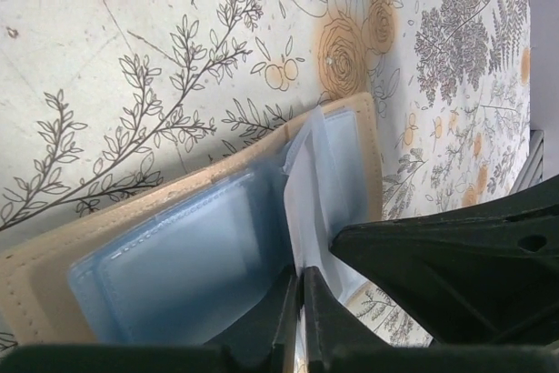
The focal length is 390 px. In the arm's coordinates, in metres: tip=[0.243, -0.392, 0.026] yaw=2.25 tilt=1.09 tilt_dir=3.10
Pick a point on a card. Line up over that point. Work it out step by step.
Card: at (305, 205)
Going straight down, the gripper lands at: (266, 263)
Offset right in the picture ≈ 0.005 m
Offset up in the picture ≈ 0.024 m
Picture right, in the arm's axes = (cos(yaw), sin(yaw)) = (cos(2.25), sin(2.25)) = (-0.628, 0.778)
Picture up, in the arm's axes = (-sin(yaw), cos(yaw)) = (-0.778, -0.628)
Move = offset right × picture right + offset up × picture up = 0.005 × (-0.628, 0.778) + 0.024 × (-0.778, -0.628) = (-0.022, -0.011) m
Goal = tip + move = (0.243, -0.392) + (-0.022, -0.011) = (0.221, -0.403) m
Distance to move = √((-0.022)² + (-0.011)²) = 0.025 m
Lined up before moving (within 0.02 m)? 0.025 ≥ 0.02, so no
